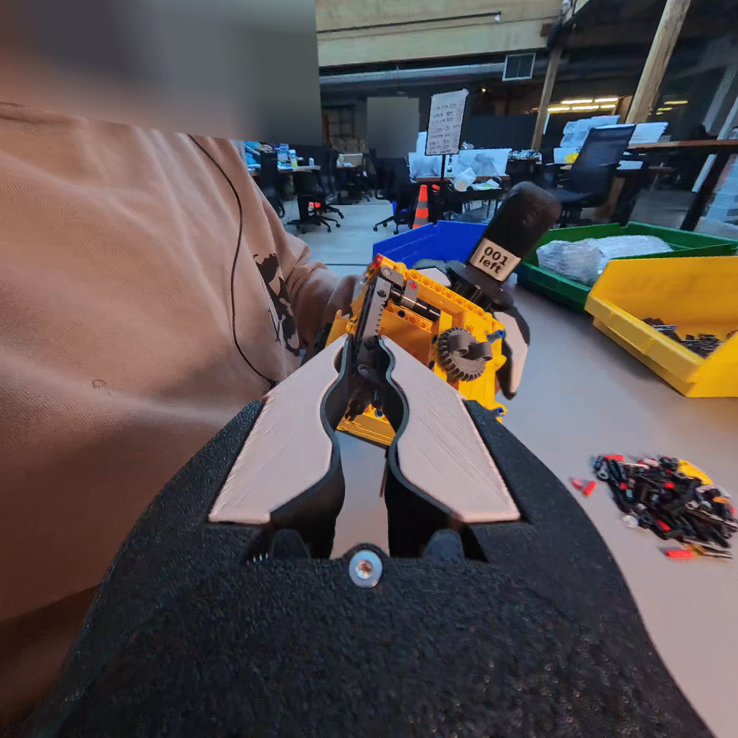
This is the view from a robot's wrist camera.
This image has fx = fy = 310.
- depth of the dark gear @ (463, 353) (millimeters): 152
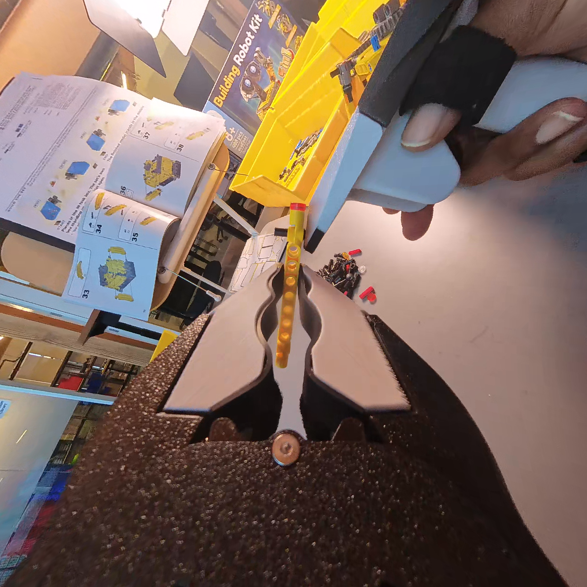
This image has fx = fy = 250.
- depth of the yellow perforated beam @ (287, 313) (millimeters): 133
